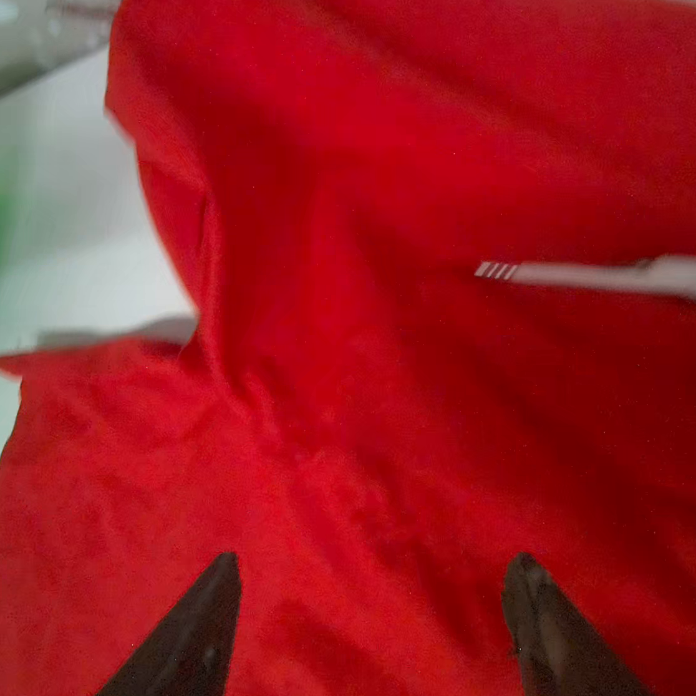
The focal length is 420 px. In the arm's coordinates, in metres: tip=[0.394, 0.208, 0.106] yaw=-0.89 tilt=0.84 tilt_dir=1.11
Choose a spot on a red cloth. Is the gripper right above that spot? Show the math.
Red cloth: pixel (398, 421)
Spot straight below the gripper: (451, 526)
Gap right in the image ≈ -0.020 m
Gap up in the image ≈ 0.037 m
Image right, in the arm's axes = (cos(yaw), sin(yaw)) = (cos(-0.89), sin(-0.89)) = (0.629, -0.777)
Image up, in the arm's axes = (-sin(yaw), cos(yaw)) = (0.777, 0.629)
Move = gap right × image right + gap up × image up = -0.020 × (0.629, -0.777) + 0.037 × (0.777, 0.629) = (0.016, 0.039) m
Target = tip + move = (0.394, 0.208) + (0.016, 0.039) = (0.410, 0.247) m
Length of the move = √(0.016² + 0.039²) = 0.042 m
Lined up (within 0.02 m)? 0.042 ≥ 0.02, so no
